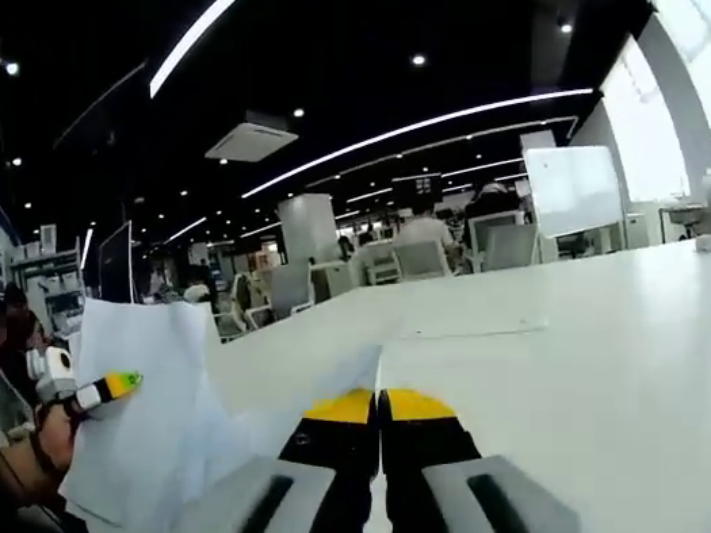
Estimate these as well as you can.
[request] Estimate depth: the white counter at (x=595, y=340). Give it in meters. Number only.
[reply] 0.28
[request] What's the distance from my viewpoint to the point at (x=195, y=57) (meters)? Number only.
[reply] 1.77
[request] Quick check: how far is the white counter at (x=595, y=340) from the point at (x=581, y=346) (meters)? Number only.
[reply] 0.03
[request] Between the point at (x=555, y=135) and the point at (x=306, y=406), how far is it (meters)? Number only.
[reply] 6.76
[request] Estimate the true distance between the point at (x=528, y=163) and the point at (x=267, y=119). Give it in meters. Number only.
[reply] 2.85
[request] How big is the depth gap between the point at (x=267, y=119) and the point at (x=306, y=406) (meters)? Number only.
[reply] 2.64
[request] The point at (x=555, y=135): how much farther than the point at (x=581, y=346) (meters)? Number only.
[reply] 4.27
